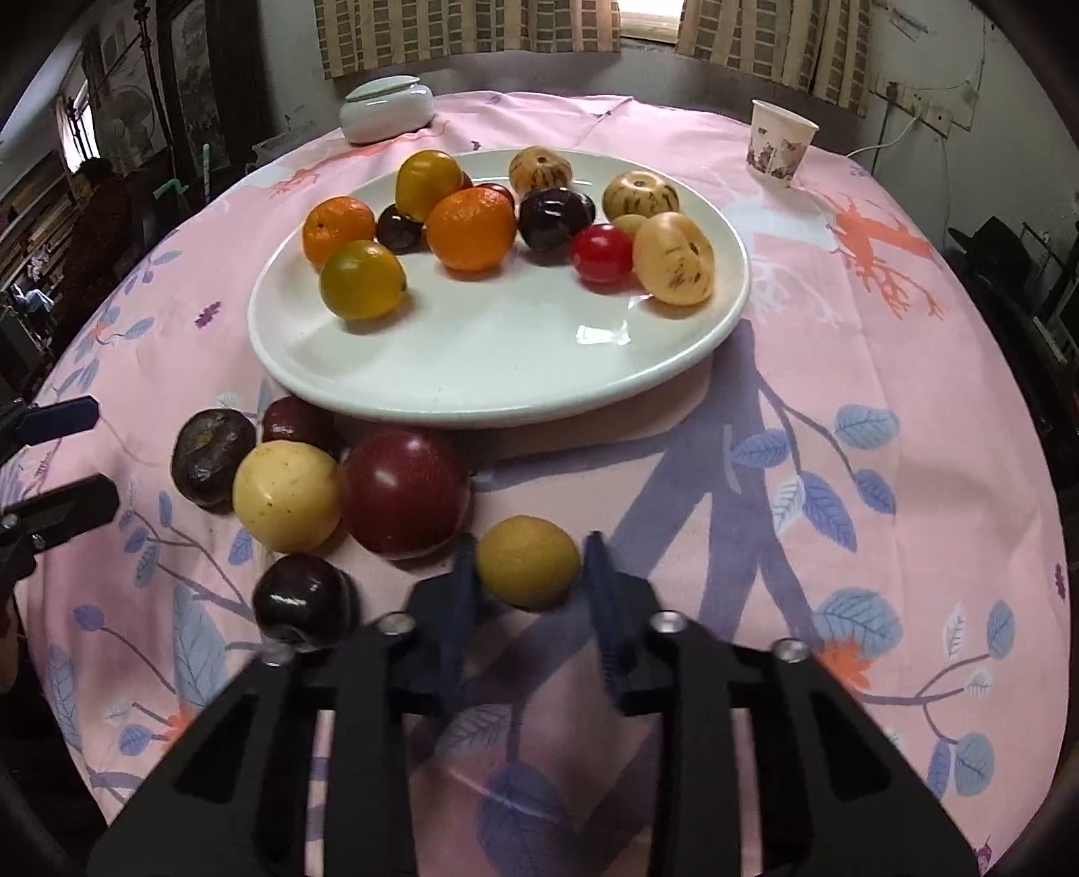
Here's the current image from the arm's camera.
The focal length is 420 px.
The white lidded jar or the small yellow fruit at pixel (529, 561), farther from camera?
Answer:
white lidded jar
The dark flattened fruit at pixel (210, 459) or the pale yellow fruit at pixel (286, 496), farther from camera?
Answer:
dark flattened fruit
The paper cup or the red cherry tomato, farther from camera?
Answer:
paper cup
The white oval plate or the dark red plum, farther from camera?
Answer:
white oval plate
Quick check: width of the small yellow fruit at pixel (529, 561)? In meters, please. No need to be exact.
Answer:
0.03
